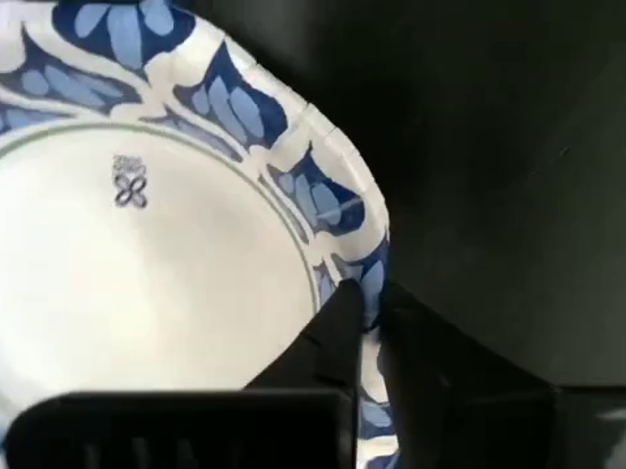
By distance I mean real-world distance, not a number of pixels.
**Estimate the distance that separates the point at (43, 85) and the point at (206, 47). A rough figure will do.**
0.05 meters.

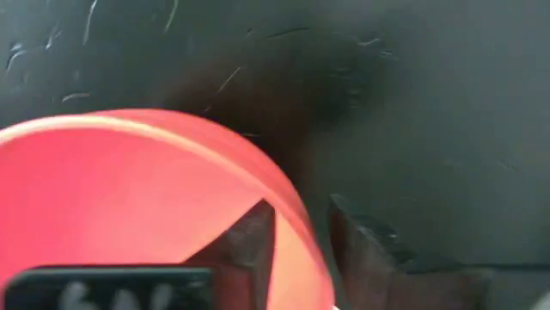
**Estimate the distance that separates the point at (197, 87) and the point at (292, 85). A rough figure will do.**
0.05 meters.

